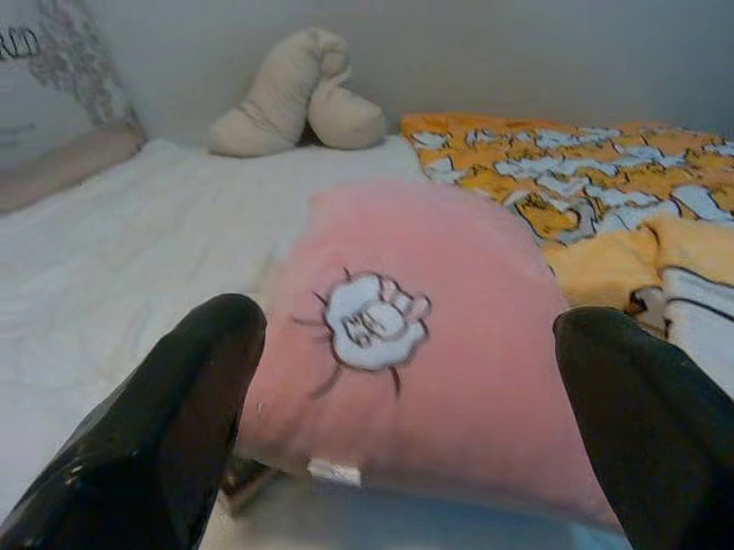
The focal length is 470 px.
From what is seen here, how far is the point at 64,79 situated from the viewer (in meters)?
1.047

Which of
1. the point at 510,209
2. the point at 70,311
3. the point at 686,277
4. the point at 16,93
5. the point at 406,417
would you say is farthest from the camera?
the point at 16,93

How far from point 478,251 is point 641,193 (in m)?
0.570

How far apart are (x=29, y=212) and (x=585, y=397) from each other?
101.4 centimetres

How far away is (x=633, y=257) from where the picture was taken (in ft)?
1.607

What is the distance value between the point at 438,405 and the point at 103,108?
1260 mm

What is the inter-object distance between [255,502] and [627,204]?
27.29 inches

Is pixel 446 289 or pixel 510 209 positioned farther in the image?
pixel 510 209

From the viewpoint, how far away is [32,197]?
2.918 ft

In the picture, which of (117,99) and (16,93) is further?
(117,99)

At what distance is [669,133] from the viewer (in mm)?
1158

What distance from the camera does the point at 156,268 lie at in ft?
2.055

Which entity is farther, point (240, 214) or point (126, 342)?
point (240, 214)

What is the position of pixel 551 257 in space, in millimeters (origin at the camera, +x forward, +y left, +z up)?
(546, -210, 23)

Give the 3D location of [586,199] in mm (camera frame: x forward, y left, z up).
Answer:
(751, -348, 125)

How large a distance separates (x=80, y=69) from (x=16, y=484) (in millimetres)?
1097

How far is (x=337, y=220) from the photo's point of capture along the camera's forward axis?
396mm

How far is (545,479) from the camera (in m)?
0.258

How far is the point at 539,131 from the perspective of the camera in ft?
3.976

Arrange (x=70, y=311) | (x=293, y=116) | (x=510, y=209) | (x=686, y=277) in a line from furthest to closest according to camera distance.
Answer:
(x=293, y=116), (x=510, y=209), (x=70, y=311), (x=686, y=277)

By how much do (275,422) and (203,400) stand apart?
0.641 feet

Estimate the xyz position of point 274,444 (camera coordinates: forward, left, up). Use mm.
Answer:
(255, 53, -91)

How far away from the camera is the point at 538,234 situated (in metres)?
0.644
